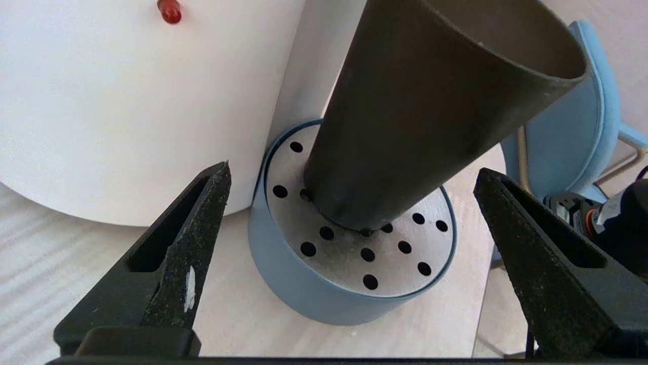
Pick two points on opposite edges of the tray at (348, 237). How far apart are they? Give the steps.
Real size ≈ 10.7 cm
Edges: (255, 186), (434, 285)
Size in pixels = √((434 − 255)² + (285 − 186)²) = 205 px
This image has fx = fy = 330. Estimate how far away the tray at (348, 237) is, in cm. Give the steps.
Distance = focal length × real size ÷ size in pixels = 330 × 10.7 ÷ 205 = 17.2 cm
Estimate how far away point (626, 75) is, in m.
1.064
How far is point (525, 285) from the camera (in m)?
0.090
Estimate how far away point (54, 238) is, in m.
0.177
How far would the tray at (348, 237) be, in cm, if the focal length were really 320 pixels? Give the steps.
Distance = focal length × real size ÷ size in pixels = 320 × 10.7 ÷ 205 = 16.7 cm
